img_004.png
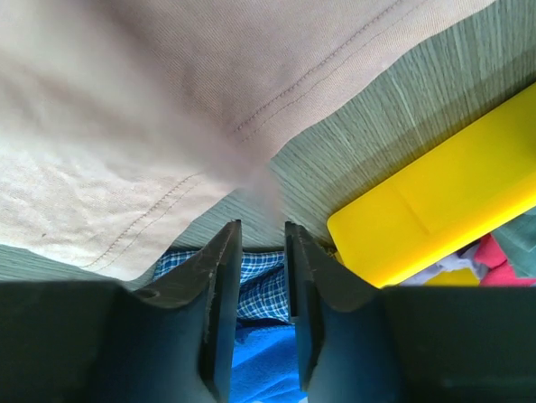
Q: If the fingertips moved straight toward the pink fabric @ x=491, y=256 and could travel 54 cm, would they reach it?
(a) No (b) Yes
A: b
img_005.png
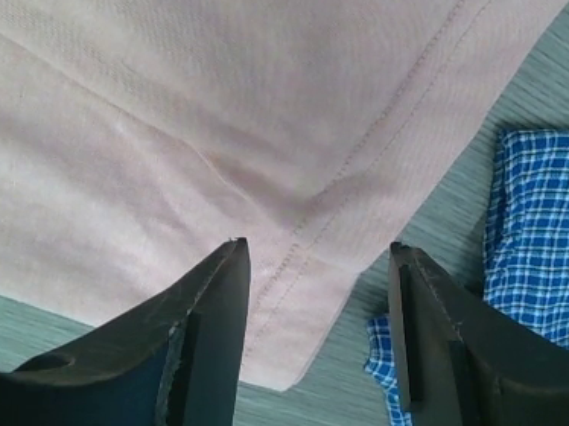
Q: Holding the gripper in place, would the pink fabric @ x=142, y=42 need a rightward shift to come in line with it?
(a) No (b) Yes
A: b
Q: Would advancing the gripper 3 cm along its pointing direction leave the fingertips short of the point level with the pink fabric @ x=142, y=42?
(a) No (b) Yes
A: b
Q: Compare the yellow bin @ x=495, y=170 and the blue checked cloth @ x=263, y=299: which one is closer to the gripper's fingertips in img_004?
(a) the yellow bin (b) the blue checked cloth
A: b
